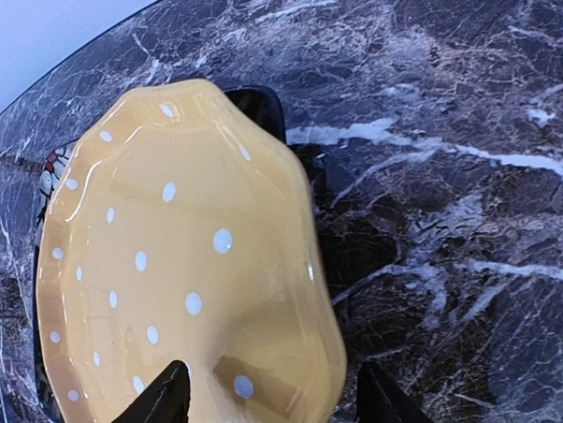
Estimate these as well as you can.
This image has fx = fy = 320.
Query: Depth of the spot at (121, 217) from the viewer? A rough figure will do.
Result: 145 millimeters
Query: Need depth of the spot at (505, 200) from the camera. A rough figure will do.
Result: 102 millimeters
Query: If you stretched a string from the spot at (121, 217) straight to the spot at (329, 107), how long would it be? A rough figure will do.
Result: 112 millimeters
